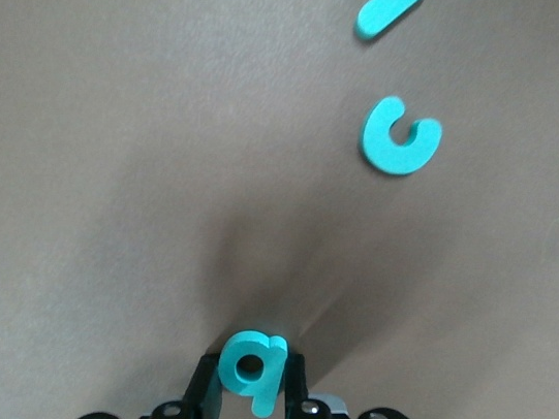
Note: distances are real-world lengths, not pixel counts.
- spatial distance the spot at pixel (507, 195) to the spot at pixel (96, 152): 14.4cm
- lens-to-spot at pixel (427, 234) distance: 14.4cm
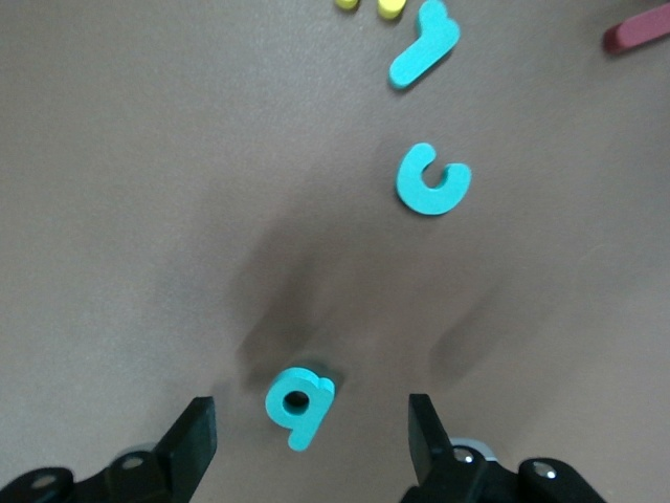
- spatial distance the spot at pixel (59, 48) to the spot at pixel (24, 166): 4.3cm
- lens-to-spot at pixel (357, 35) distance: 13.5cm
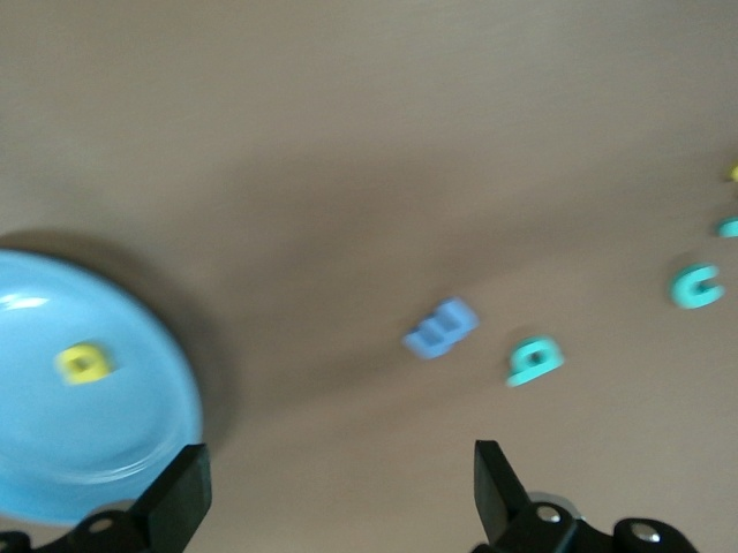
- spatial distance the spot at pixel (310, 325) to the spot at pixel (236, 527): 18.7cm
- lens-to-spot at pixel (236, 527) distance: 34.0cm
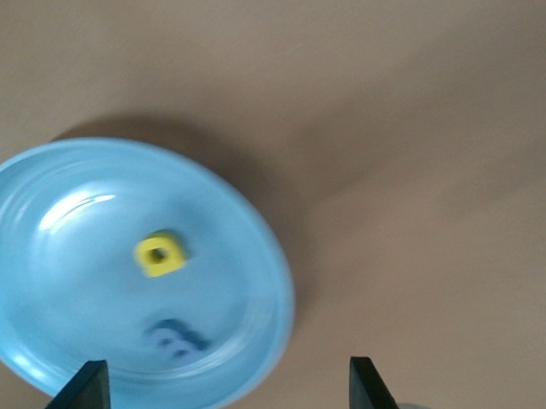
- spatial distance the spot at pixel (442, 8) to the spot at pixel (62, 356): 30.4cm
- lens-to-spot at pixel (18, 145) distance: 22.1cm
